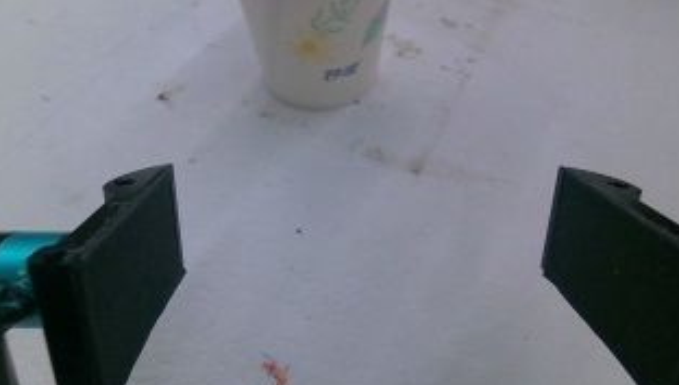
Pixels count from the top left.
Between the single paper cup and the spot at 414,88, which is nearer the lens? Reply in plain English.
Of the spot at 414,88 and the single paper cup, the shallower in depth is the single paper cup.
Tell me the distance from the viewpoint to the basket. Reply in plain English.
I'd need a view that shows the basket, and this one doesn't.
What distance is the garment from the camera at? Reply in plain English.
I can't see the garment here.
